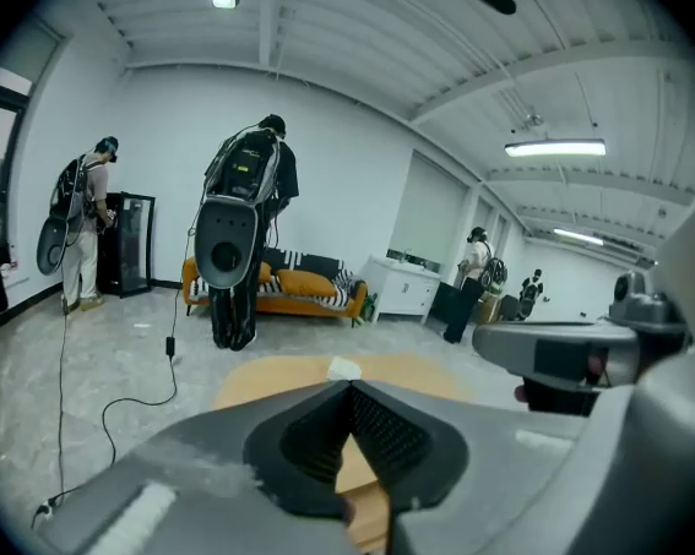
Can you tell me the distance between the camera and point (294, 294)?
1540 millimetres

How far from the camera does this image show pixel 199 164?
1.451m

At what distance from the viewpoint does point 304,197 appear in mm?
1963

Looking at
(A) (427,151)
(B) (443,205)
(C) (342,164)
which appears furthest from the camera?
(B) (443,205)

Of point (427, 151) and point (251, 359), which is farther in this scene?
point (427, 151)

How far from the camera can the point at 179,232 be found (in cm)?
156.3

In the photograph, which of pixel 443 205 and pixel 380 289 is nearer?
pixel 380 289

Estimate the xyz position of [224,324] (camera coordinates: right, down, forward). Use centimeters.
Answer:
(-84.6, 31.5, 110.8)

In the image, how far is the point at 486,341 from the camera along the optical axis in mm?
110

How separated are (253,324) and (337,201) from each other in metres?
1.631

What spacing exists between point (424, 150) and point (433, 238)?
4.532ft

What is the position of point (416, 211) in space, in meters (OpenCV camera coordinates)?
(1.034, -1.007, 2.627)

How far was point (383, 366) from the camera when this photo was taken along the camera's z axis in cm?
73.9

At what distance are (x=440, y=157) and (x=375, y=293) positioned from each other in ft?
7.645

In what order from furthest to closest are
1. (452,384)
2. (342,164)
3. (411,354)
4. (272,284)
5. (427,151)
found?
(427,151)
(342,164)
(272,284)
(411,354)
(452,384)

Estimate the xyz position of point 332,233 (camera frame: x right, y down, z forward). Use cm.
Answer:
(-17.6, -53.4, 219.2)

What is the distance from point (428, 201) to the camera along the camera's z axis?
2659 mm

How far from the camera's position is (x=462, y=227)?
2.972 metres

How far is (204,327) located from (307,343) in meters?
0.884

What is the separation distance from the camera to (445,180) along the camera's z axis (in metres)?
2.672

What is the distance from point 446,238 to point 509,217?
209.9 centimetres

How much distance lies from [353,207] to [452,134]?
1803mm

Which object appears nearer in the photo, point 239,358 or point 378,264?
point 239,358
